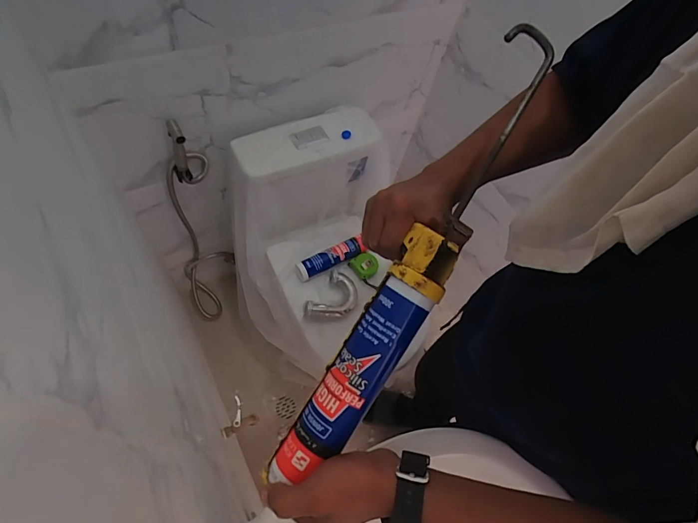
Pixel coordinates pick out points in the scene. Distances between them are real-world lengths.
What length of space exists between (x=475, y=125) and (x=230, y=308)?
983mm

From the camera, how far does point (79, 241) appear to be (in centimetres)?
90.6

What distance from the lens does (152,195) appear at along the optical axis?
0.893 metres

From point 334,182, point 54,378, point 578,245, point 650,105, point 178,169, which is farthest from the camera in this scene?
point 334,182

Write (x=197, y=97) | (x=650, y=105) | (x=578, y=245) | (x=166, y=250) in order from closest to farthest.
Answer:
(x=650, y=105)
(x=578, y=245)
(x=197, y=97)
(x=166, y=250)

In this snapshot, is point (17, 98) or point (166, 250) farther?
point (166, 250)

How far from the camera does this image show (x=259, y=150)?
812 millimetres

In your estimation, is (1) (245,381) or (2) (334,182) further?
(1) (245,381)

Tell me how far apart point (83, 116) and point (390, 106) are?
70.9cm

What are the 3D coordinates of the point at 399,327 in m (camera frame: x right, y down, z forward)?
(0.043, 0.056, 0.325)

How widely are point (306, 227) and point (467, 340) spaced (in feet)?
2.054

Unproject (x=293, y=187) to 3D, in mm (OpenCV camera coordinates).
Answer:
(-127, -169, 880)

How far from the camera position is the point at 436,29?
90.1 cm

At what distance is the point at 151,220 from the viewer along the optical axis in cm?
95.3

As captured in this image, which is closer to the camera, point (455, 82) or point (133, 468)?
point (133, 468)

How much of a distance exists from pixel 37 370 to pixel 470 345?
42.9 centimetres

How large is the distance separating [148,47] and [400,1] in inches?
18.99

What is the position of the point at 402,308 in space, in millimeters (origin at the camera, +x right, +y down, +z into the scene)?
(46, 40, 326)

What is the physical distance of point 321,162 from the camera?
85.5 centimetres

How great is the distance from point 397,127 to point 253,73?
515mm

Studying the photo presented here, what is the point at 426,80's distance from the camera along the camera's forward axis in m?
1.027

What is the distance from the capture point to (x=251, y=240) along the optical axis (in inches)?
37.37

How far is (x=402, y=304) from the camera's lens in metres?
0.326
